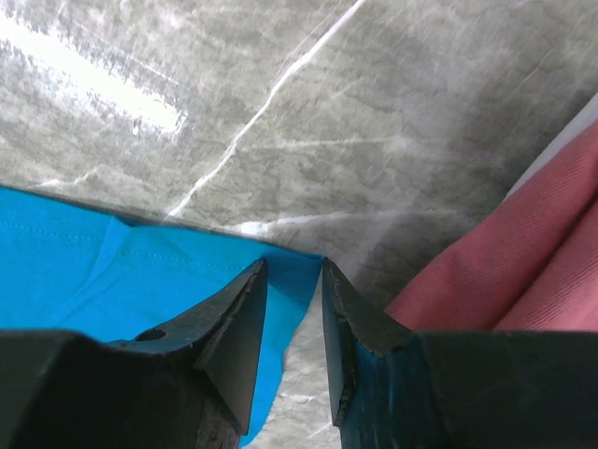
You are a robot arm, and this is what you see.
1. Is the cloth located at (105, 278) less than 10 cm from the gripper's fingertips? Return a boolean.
True
